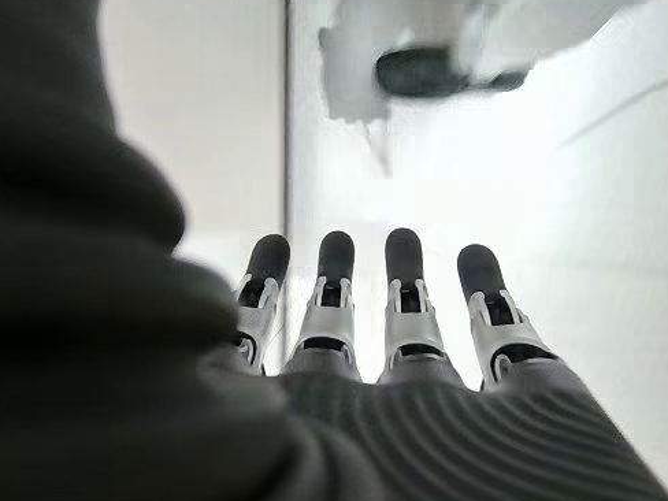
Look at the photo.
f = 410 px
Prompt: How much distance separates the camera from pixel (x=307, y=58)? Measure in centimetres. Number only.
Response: 52.7

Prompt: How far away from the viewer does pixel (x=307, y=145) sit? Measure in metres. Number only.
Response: 0.550

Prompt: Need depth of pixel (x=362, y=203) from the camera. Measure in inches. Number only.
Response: 21.8

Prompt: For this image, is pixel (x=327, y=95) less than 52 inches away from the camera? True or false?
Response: true

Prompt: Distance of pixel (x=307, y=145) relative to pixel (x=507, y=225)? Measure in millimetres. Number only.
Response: 281

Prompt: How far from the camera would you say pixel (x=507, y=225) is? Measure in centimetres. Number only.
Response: 51.8

